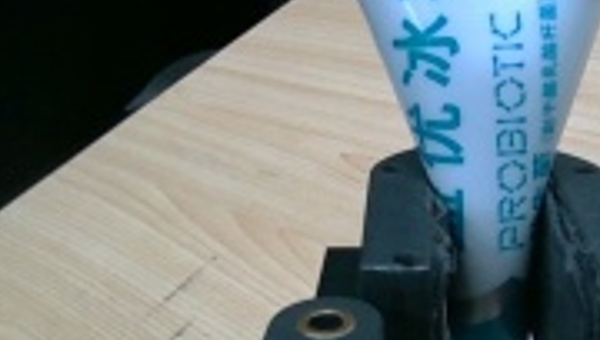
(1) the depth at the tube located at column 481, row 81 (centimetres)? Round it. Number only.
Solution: 8
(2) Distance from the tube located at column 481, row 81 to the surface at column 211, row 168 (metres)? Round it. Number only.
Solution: 0.32
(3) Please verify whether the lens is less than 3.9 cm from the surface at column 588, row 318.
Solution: nope
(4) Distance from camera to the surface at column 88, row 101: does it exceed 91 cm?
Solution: yep
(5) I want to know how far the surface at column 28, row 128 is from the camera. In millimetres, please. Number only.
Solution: 1491
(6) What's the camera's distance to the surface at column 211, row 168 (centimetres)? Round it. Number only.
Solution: 39
